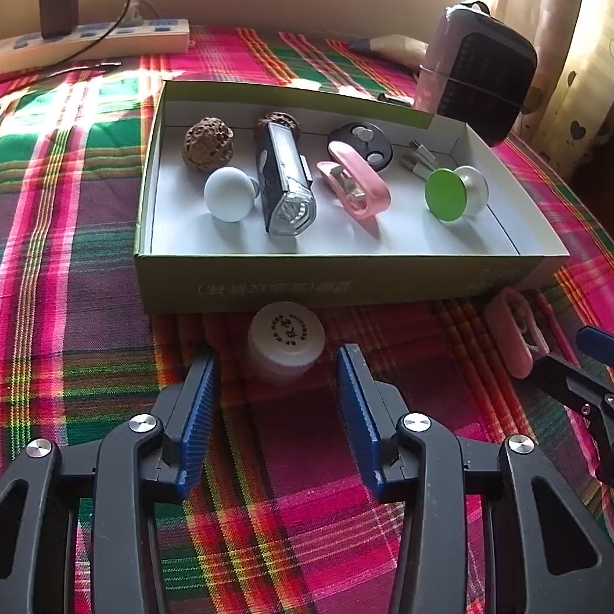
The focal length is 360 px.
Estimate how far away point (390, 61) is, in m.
0.45
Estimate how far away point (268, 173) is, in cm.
17.5
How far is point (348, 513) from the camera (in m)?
0.10
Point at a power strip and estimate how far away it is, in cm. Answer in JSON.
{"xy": [157, 37], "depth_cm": 30.2}
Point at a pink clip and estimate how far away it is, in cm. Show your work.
Position in the image: (363, 194)
Opposite edges: (335, 193), (370, 166)
Apparent span = √((370 − 335)² + (193 − 166)²) = 44 px
Actual span ≈ 2.5 cm
Distance = focal length × actual span / apparent span = 360 × 2.5 / 44 = 20.5 cm
